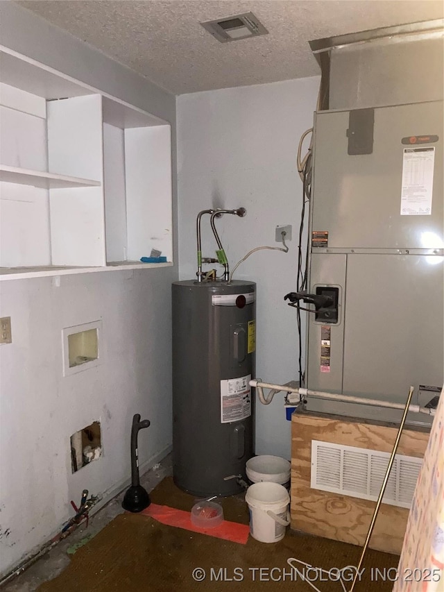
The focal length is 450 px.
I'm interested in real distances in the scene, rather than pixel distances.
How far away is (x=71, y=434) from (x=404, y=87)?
2147mm

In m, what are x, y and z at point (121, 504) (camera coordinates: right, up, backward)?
(-0.53, -1.10, -2.35)

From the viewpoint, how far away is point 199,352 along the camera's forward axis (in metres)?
2.38

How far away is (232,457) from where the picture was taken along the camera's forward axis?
2439mm

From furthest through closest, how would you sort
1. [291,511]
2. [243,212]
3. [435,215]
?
[243,212] → [291,511] → [435,215]

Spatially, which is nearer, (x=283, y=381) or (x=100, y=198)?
(x=100, y=198)

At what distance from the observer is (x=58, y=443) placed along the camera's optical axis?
2.04 metres

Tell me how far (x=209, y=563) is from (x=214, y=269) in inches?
61.7

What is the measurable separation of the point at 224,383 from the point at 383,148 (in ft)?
4.48

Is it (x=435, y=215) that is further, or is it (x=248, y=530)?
(x=248, y=530)

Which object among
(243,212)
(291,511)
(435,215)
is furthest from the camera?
(243,212)

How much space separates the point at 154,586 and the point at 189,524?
1.32 feet

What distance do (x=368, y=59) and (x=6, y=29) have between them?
1.49 m

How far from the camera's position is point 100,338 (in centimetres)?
226

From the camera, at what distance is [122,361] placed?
244 cm

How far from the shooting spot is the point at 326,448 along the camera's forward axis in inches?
79.2

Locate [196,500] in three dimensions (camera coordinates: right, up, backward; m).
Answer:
(-0.14, -1.10, -2.40)

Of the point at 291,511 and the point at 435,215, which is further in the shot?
the point at 291,511

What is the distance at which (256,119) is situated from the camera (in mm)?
2629

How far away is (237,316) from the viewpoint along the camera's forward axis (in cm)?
238

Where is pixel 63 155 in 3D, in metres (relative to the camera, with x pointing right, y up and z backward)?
(-0.67, 0.59, -1.88)

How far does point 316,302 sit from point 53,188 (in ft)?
4.08

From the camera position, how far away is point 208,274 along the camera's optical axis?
2662mm
